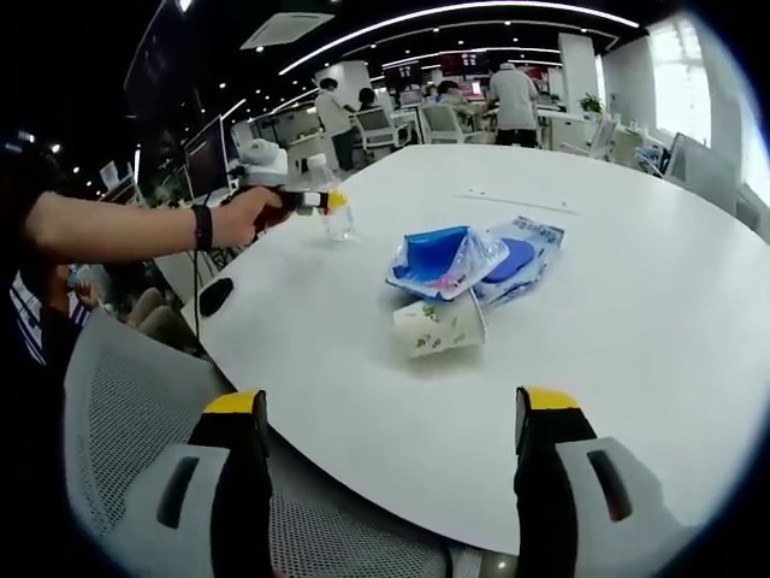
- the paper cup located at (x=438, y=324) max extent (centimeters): 8.3
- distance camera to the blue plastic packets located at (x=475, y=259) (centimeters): 22.3
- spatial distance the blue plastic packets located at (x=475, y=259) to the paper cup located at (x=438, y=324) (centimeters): 6.9
